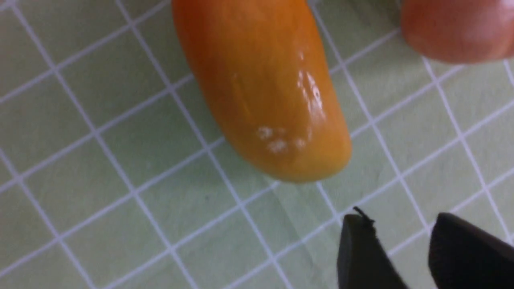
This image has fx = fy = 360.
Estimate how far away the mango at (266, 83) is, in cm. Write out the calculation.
Physical size ≈ 6.0 cm
Edge pixels: (206, 101), (326, 66)
Apparent size = √((326 - 206)² + (101 - 66)²) = 125 px
Distance from the camera = focal length × physical size / apparent size = 360 × 6.0 / 125 = 17.3 cm
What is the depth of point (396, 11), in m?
0.23
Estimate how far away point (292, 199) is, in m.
0.23
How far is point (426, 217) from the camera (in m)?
0.25
